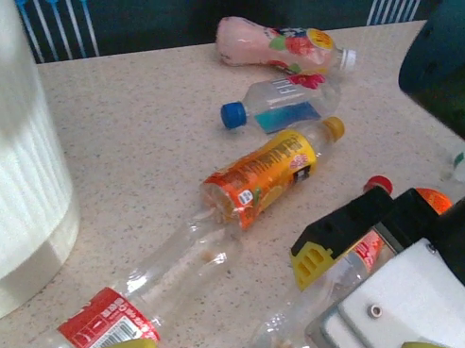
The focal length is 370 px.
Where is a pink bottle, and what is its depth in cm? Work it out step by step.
Location: (301, 51)
Edges: (217, 39), (356, 56)
Apparent size = √((356 − 217)² + (56 − 39)²) = 140 px
Actual size ≈ 20.8 cm
Distance = focal length × actual size ÷ apparent size = 370 × 20.8 ÷ 140 = 55.0 cm
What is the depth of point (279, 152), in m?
0.392
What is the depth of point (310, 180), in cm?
45.6
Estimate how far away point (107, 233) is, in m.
0.374
